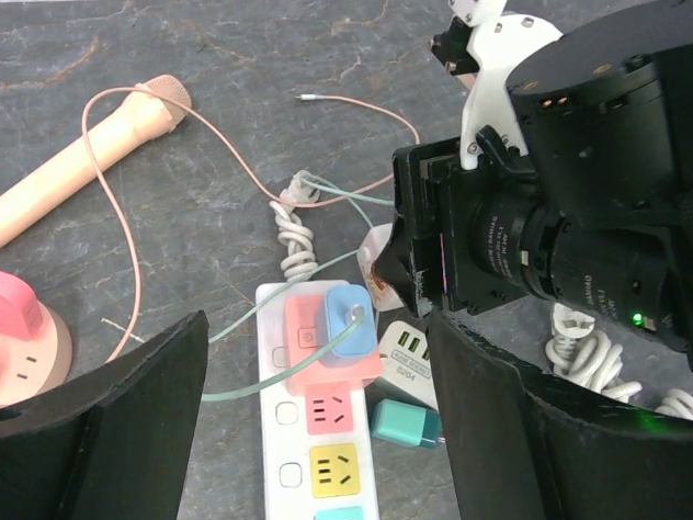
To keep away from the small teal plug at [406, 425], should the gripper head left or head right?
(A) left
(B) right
A
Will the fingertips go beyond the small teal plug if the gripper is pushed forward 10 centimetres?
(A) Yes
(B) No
A
